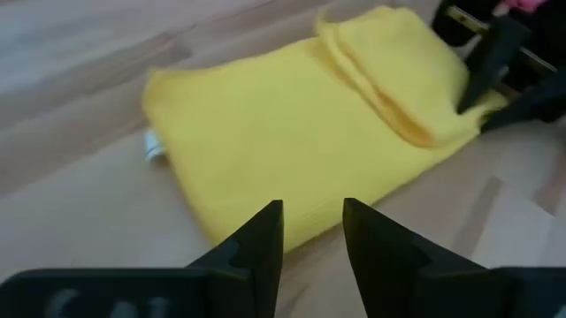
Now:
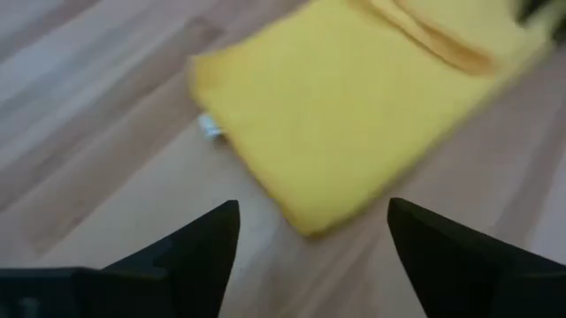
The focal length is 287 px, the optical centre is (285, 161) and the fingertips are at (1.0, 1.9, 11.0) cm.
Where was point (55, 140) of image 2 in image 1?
out of view
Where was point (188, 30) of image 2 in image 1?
[157, 43]
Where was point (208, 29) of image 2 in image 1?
[178, 47]
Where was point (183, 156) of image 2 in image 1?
[114, 168]
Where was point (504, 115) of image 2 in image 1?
[436, 187]
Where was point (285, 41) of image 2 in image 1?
[250, 77]
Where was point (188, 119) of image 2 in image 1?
[130, 130]
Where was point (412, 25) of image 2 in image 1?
[369, 90]
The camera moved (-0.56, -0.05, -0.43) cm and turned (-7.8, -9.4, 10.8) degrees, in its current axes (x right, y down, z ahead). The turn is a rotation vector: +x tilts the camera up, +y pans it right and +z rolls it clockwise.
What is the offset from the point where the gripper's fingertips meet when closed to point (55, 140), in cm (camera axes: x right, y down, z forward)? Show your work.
In image 1: out of view, so can't triangulate
Depth by eye ≈ 19.5 cm
Right of the camera ≈ -15.9 cm
Down from the camera ≈ -1.4 cm
Offset = (right, down, depth) − fingertips = (-15.9, -1.4, 19.5) − (1.0, 1.9, 11.0) = (-16.9, -3.3, 8.5) cm
Between the fingers? no
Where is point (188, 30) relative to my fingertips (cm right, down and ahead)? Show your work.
In image 1: (157, 43)
Lens distortion: small
Without the rotation = (157, 43) rotated by (7.8, 9.4, -10.8) degrees = (181, 26)
Shift in x = 181 − 188 = -7 px, too small to triangulate
Depth by eye ≈ 23.5 cm
Right of the camera ≈ -8.0 cm
Down from the camera ≈ -10.9 cm
Offset = (right, down, depth) − fingertips = (-8.0, -10.9, 23.5) − (1.0, 1.9, 11.0) = (-9.0, -12.8, 12.5) cm
Between the fingers? no
